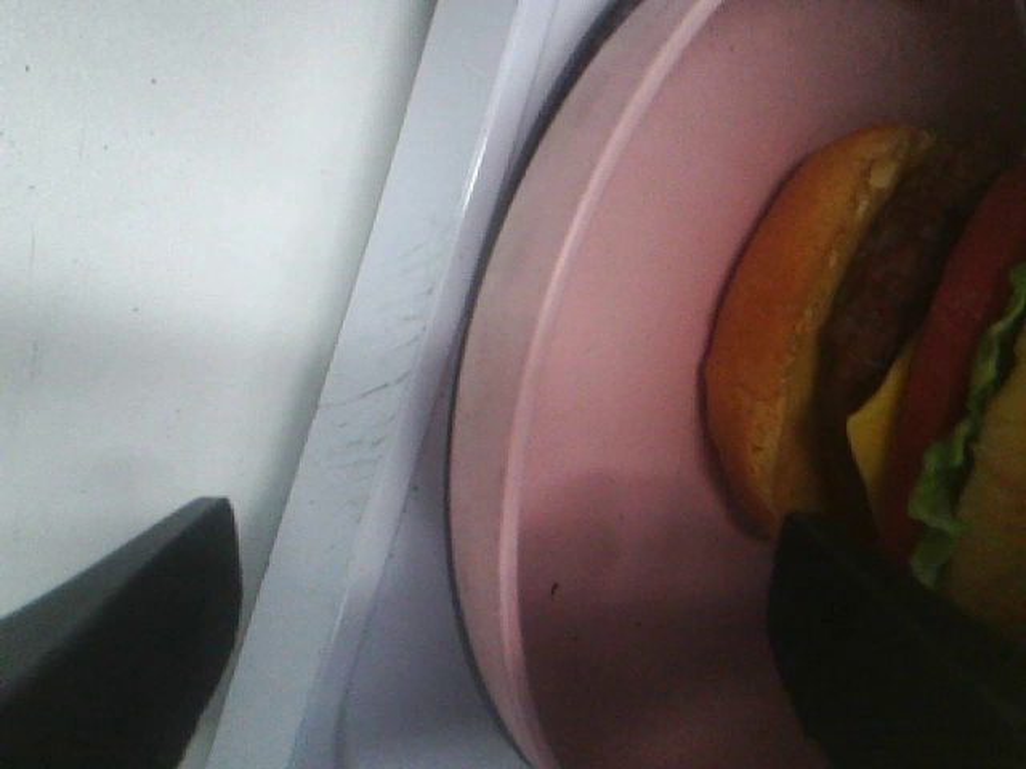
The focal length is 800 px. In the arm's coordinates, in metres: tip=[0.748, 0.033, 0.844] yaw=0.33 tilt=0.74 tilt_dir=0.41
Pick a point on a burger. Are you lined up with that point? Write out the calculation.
Burger: pixel (874, 369)
Going straight down, the gripper lands at: (278, 424)
Offset right in the picture ≈ 0.097 m
Offset up in the picture ≈ 0.012 m
Picture right, in the arm's axes = (cos(yaw), sin(yaw)) = (cos(0.33), sin(0.33)) = (0.946, 0.324)
Picture up, in the arm's axes = (-sin(yaw), cos(yaw)) = (-0.324, 0.946)
Move = offset right × picture right + offset up × picture up = 0.097 × (0.946, 0.324) + 0.012 × (-0.324, 0.946) = (0.088, 0.043) m
Target = tip + move = (0.748, 0.033) + (0.088, 0.043) = (0.836, 0.076) m
Length of the move = √(0.088² + 0.043²) = 0.098 m
Lined up (within 0.02 m)? 0.098 ≥ 0.02, so no
